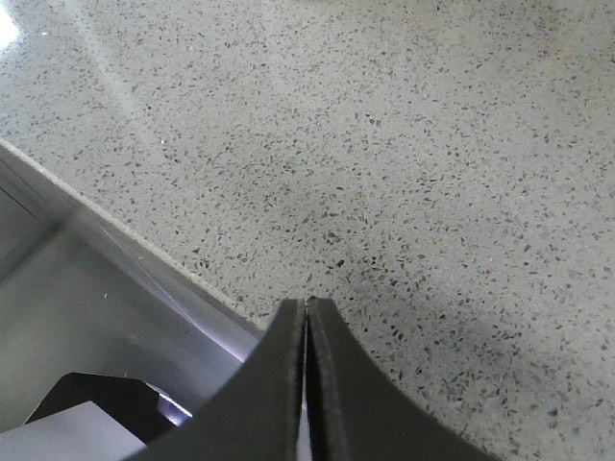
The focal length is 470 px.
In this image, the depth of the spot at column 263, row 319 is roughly 19.7 centimeters.
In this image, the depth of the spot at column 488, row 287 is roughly 20.0 centimeters.
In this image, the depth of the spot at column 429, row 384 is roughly 18.3 centimeters.
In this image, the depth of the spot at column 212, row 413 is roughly 6.7 centimeters.
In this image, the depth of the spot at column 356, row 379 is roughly 7.7 centimeters.
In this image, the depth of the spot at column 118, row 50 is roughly 27.3 centimeters.
